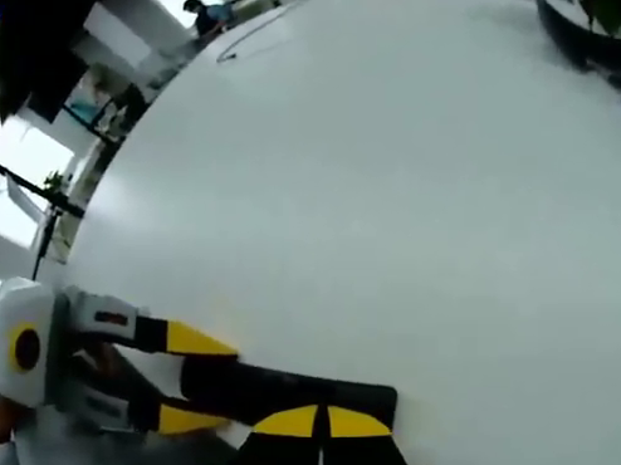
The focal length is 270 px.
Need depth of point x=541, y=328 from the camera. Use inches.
3.8 inches.
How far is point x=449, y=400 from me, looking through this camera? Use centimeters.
10.2 centimeters.
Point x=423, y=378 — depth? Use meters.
0.114 meters.
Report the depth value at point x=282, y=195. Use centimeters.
21.7 centimeters.
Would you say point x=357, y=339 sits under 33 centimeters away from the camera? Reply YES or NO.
YES.
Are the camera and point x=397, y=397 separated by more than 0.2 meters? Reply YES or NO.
NO.
